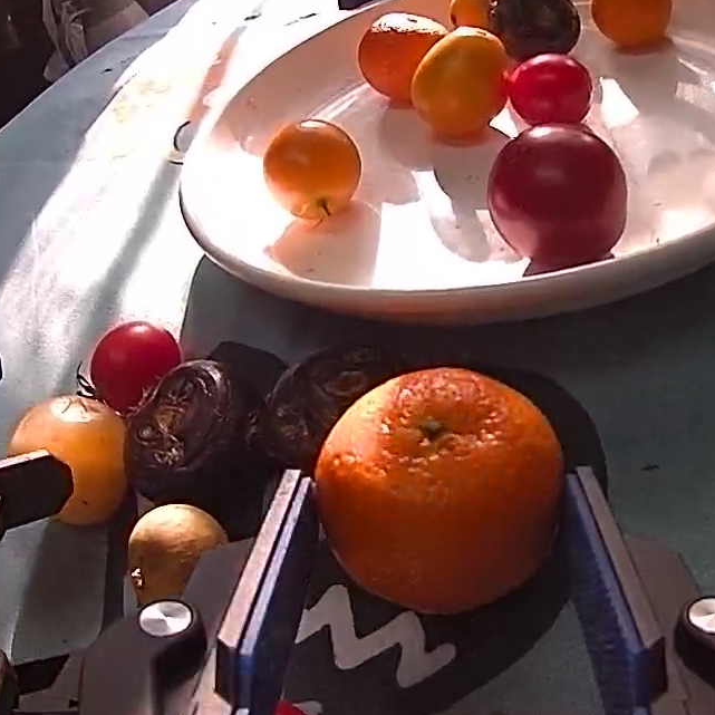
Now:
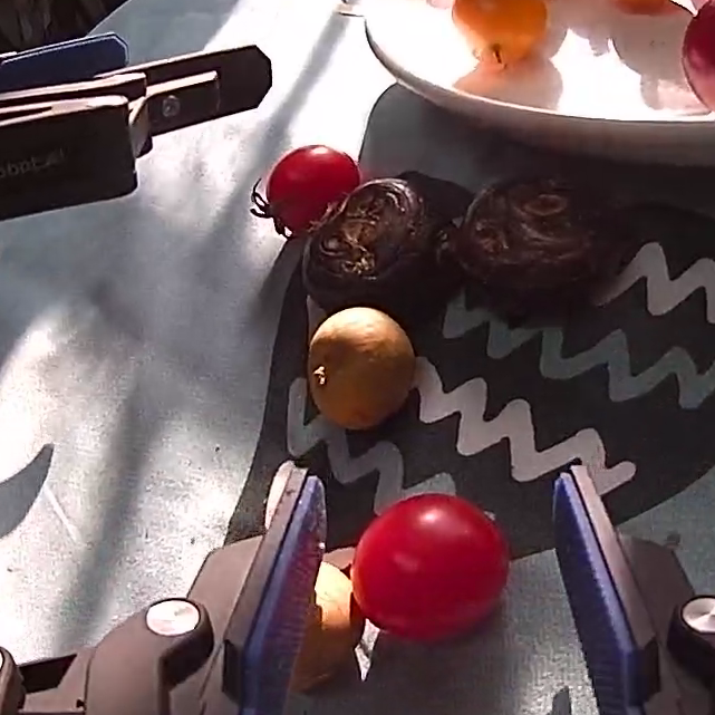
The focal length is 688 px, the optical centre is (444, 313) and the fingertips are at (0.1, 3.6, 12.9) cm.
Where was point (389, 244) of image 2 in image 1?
[198, 433]
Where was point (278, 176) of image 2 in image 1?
[100, 357]
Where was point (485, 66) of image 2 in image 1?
[300, 222]
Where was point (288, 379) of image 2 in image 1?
[121, 573]
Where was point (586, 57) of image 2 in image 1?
[406, 197]
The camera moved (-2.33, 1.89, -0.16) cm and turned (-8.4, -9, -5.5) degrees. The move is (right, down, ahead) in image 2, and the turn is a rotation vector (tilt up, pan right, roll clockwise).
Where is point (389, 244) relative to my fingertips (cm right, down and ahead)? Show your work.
Same point in image 1: (198, 433)
Lens distortion: too large to triangulate
Estimated depth ≈ 17.8 cm
Right of the camera = (x − centre x) × depth ÷ focal length = (389 − 444) × 17.8 ÷ 688 = -1.4 cm
Down from the camera = (y − centre y) × depth ÷ focal length = (244 − 313) × 17.8 ÷ 688 = -1.8 cm
From the fingertips = (right, down, depth) − fingertips = (-1.4, -1.8, 17.8) − (0.1, 3.6, 12.9) = (-1.5, -5.4, 4.9) cm
Between the fingers? no
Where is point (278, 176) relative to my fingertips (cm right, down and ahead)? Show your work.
Same point in image 1: (100, 357)
Lens distortion: too large to triangulate
Estimated depth ≈ 21.5 cm
Right of the camera ≈ -5.4 cm
Down from the camera ≈ -4.4 cm
From the fingertips = (right, down, depth) − fingertips = (-5.4, -4.4, 21.5) − (0.1, 3.6, 12.9) = (-5.5, -8.0, 8.6) cm
Between the fingers? no
